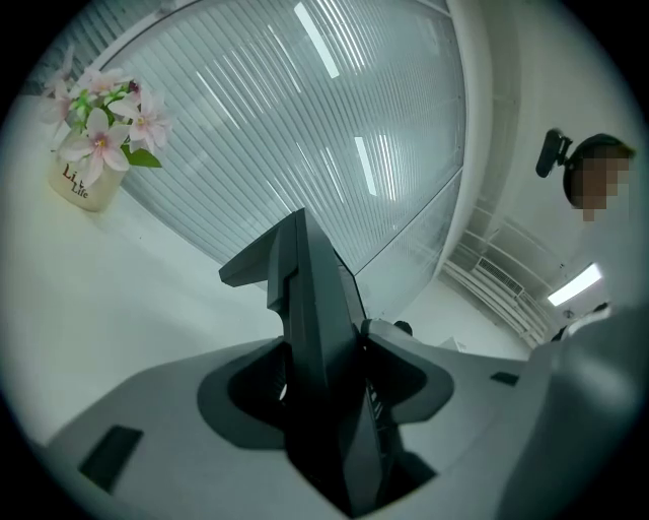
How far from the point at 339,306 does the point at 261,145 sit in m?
0.369

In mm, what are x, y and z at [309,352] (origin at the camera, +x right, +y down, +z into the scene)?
(-9, 52, 79)

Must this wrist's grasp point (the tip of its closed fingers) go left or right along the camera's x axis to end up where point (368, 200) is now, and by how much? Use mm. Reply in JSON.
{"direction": "right", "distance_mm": 157}

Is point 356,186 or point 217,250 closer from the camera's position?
point 217,250

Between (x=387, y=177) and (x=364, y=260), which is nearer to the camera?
(x=387, y=177)

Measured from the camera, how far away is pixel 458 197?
41.80 inches

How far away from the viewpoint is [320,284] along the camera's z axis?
0.337 ft

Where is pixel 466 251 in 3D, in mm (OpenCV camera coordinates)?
(2548, -166, 2167)

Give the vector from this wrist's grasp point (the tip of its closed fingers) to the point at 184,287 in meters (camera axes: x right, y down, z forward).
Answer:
(-0.250, -0.006, 0.095)

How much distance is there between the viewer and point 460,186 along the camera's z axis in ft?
3.206

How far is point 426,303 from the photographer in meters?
2.282

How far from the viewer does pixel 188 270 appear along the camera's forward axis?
0.779 ft

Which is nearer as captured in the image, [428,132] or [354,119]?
[354,119]

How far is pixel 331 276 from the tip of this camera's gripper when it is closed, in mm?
42

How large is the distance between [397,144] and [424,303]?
102.10 inches

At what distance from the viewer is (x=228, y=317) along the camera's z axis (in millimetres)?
271

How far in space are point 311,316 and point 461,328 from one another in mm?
3045

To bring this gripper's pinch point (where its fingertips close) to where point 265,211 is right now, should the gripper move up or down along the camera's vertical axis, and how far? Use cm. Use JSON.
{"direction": "up", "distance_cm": 18.2}

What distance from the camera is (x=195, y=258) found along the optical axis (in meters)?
0.276

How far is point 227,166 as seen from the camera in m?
0.267

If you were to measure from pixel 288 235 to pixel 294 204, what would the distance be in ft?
1.071

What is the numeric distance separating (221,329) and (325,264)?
0.826ft

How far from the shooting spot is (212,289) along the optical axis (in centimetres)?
27.6

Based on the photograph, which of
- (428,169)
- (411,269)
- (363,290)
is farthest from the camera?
(411,269)

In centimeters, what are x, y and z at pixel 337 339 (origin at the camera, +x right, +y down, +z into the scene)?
(0.8, 5.1, 9.2)

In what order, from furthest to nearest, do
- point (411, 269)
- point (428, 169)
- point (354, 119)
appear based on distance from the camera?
point (411, 269)
point (428, 169)
point (354, 119)

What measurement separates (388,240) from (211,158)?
80.4cm
